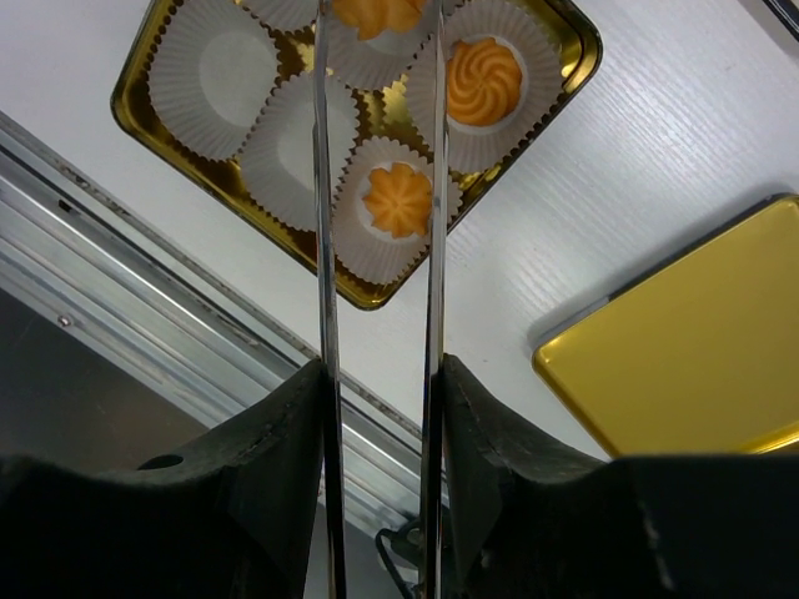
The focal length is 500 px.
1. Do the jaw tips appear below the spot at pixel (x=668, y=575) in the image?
No.
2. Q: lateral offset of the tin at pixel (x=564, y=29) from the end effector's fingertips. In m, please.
Maybe 0.075 m right.
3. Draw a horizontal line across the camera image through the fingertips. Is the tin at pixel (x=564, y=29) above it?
Yes.
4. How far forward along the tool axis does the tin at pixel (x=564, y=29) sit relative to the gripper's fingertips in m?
About 0.140 m along the axis.
